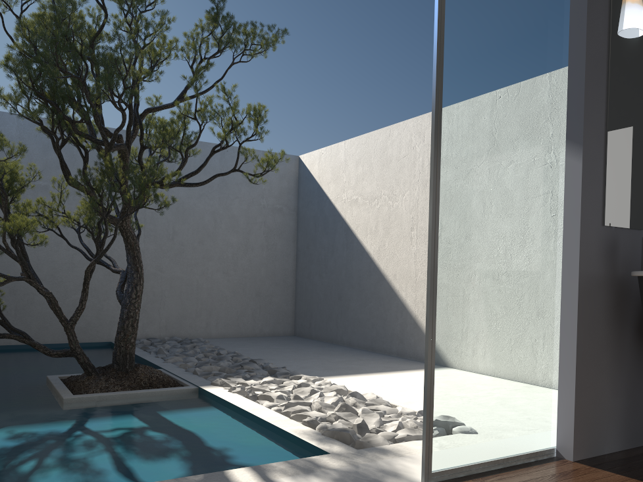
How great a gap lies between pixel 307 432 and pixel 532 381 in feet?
4.23

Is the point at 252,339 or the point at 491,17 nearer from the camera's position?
the point at 491,17

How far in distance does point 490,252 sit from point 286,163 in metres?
6.38

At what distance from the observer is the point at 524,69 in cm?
294

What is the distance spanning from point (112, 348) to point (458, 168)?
579 cm

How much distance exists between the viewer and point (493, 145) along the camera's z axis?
2815mm

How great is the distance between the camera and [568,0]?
3.13m

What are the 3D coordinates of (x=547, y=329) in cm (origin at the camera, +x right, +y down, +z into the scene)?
(117, 46, 298)

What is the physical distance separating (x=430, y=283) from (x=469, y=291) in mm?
254

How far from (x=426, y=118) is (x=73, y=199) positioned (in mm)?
4394

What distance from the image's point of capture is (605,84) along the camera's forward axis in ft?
10.2

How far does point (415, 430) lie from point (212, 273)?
536 centimetres

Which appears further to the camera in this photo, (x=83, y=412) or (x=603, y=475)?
(x=83, y=412)

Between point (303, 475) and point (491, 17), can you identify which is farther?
point (491, 17)

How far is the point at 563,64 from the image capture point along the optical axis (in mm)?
3101

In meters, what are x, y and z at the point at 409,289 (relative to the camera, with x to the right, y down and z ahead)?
(1.01, 0.55, 6.62)

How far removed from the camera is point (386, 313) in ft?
22.8

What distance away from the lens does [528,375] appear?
9.50ft

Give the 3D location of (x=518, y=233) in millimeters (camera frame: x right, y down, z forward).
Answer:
(976, -35, 2891)

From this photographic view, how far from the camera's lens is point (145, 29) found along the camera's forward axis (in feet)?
13.7

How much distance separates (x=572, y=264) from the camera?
2980 mm

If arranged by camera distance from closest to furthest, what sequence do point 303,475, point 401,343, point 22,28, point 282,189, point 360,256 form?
point 303,475
point 22,28
point 401,343
point 360,256
point 282,189

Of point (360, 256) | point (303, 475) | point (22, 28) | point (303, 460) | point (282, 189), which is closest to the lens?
point (303, 475)
